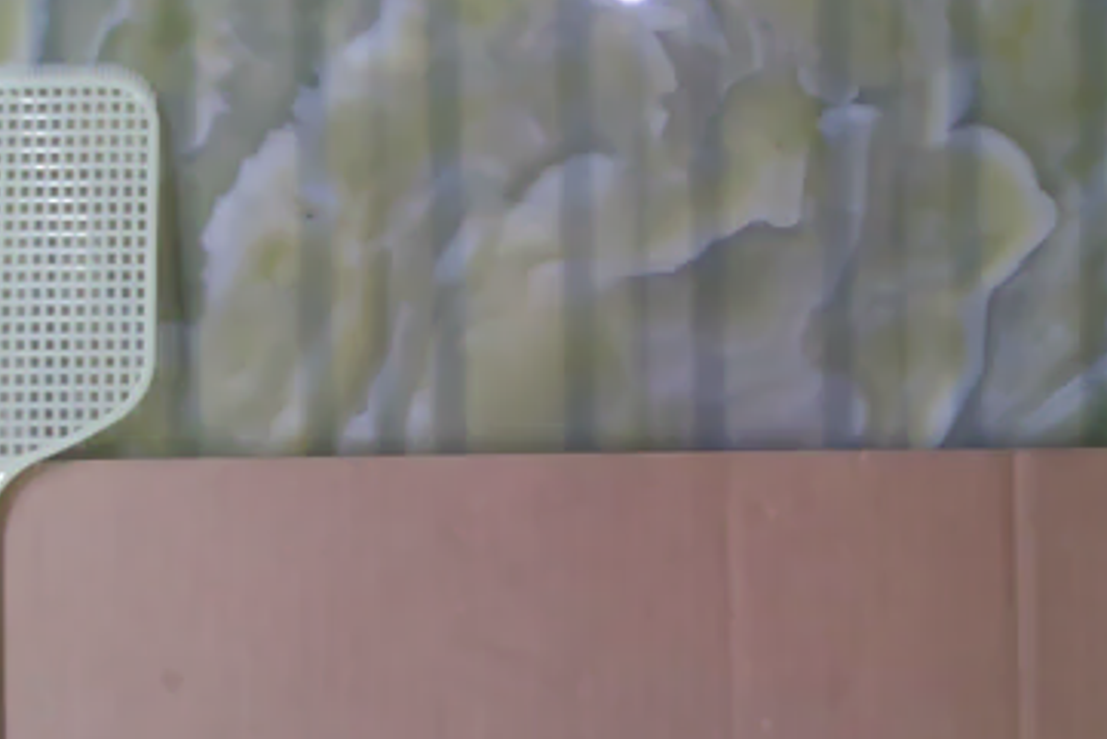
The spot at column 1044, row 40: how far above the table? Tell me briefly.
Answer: Its height is 0.0 cm.
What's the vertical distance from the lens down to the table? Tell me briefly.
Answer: The camera is at 42.1 cm.
